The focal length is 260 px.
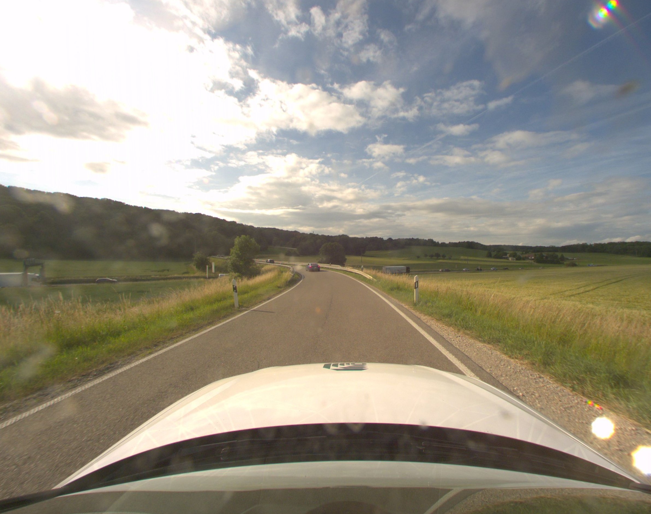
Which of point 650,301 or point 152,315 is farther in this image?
point 650,301

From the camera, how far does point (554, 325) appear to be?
18.3ft

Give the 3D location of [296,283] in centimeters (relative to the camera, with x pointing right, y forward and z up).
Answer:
(-239, 2258, -221)

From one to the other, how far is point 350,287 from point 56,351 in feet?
42.9

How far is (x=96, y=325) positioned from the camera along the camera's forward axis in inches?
253

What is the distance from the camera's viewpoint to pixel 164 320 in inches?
301

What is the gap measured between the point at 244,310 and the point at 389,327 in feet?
18.3

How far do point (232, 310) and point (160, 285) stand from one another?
6534 cm

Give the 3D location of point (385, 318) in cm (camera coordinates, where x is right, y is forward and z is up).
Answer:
(163, 696, -162)

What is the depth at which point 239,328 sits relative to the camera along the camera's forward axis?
6612 mm

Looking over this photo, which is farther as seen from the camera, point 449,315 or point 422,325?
point 449,315

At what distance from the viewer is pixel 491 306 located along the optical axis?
29.1ft

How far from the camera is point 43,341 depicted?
17.2ft

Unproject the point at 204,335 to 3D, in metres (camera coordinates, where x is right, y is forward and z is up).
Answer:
(-2.69, 6.05, -1.74)

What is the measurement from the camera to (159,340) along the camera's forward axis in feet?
18.7

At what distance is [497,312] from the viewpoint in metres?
7.50

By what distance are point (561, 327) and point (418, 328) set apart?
3412 millimetres

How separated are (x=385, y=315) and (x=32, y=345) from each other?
24.5ft

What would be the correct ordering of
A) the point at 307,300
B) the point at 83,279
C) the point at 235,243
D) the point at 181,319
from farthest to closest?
the point at 83,279 → the point at 235,243 → the point at 307,300 → the point at 181,319

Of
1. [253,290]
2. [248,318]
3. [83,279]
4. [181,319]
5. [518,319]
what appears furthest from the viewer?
[83,279]

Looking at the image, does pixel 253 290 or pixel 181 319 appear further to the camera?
pixel 253 290

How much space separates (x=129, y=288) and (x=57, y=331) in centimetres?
6513

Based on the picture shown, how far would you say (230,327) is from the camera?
677 cm
